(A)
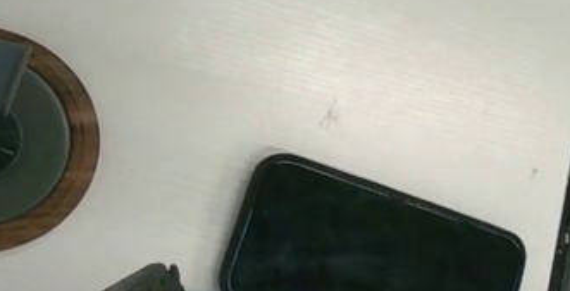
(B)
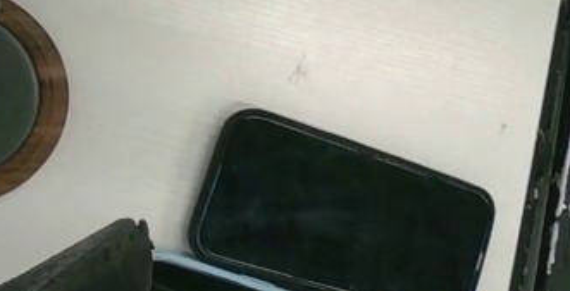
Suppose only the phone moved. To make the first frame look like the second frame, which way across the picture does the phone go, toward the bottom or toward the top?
Toward the top.

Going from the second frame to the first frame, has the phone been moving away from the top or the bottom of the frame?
The top.

